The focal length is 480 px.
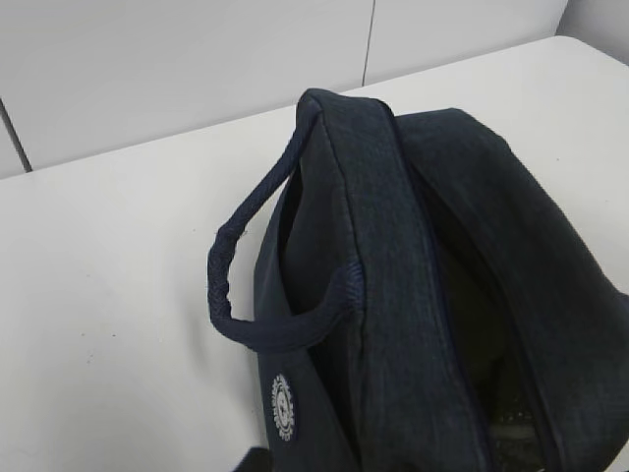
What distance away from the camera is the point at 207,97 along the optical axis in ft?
1.836

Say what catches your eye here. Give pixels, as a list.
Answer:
- handle (221,269)
- bag (393,295)

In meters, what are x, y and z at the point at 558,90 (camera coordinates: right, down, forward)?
(0.321, -0.169, 0.640)

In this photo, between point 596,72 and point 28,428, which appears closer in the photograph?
point 28,428

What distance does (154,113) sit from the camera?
54.1cm

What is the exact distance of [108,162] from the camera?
526mm

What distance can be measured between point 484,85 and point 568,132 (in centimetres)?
12.9

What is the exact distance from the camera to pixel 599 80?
658mm

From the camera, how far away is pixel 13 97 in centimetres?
46.2

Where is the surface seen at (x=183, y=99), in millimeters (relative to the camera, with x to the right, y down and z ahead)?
(-147, -135, 547)

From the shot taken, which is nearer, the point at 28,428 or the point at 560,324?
the point at 560,324

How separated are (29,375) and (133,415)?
0.284 feet

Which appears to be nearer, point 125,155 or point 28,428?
point 28,428

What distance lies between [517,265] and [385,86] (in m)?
0.475

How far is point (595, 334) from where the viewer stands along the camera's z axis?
19.8 cm

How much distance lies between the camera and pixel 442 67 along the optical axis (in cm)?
68.3

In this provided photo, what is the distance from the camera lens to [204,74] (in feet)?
1.768

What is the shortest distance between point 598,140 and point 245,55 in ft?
1.368
